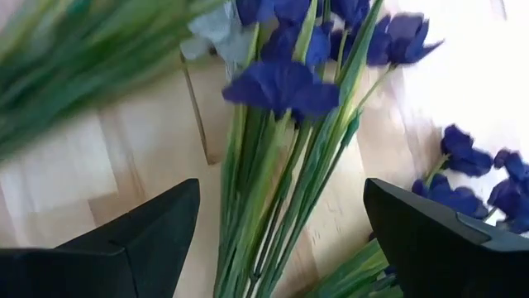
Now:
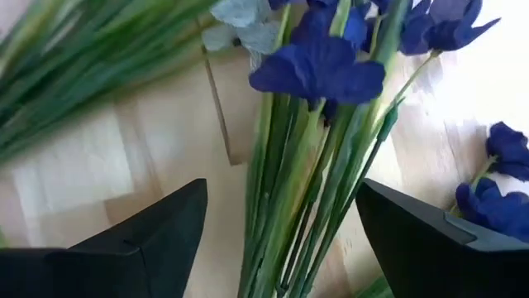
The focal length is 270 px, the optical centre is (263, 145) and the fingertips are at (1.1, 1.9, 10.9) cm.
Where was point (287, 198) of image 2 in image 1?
[258, 196]
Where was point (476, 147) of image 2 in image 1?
[432, 146]
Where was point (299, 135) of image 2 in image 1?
[267, 140]
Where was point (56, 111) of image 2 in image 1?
[41, 116]
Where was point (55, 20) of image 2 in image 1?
[36, 33]
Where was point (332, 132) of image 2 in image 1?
[302, 134]
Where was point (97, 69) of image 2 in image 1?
[80, 77]
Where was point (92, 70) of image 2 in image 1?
[76, 78]
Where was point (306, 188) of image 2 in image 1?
[278, 184]
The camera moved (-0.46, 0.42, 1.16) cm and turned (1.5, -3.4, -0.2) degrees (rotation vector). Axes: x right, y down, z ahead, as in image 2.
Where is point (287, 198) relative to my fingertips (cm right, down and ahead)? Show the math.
Match in image 1: (258, 196)
Lens distortion: small
Without the rotation = (258, 196) rotated by (-1.5, 3.4, 0.2) degrees = (274, 203)
Parallax in x = 274 − 287 = -13 px
Pixels from centre = 274 − 263 = 11 px
Depth = (focal length × move right − pixels from centre × move ahead) ÷ parallax = (270 × (-0.46) − 11 × 1.16) ÷ (-13) = (-124.2 − 12.76) ÷ (-13) = -136.96 ÷ (-13) = 10.5 cm
Right of the camera = (x − centre x) × depth ÷ focal length = (287 − 263) × 10.5 ÷ 270 = 0.9 cm
Down from the camera = (y − centre y) × depth ÷ focal length = (198 − 145) × 10.5 ÷ 270 = 2.1 cm
From the fingertips = (right, down, depth) − fingertips = (0.9, 2.1, 10.5) − (1.1, 1.9, 10.9) = (-0.2, 0.2, -0.4) cm
Between the fingers? yes
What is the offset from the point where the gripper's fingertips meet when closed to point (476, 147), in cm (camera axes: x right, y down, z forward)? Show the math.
Match in image 1: (432, 146)
Lens distortion: small
Without the rotation = (432, 146) rotated by (-1.5, 3.4, 0.2) degrees = (455, 154)
Parallax in x = 455 − 476 = -21 px
Pixels from centre = 455 − 263 = 192 px
Depth = (focal length × move right − pixels from centre × move ahead) ÷ parallax = (270 × (-0.46) − 192 × 1.16) ÷ (-21) = (-124.2 − 222.72) ÷ (-21) = -346.92 ÷ (-21) = 16.5 cm
Right of the camera ≈ 13.3 cm
Down from the camera ≈ 0.1 cm
From the fingertips = (right, down, depth) − fingertips = (13.3, 0.1, 16.5) − (1.1, 1.9, 10.9) = (12.2, -1.8, 5.6) cm
Between the fingers? no
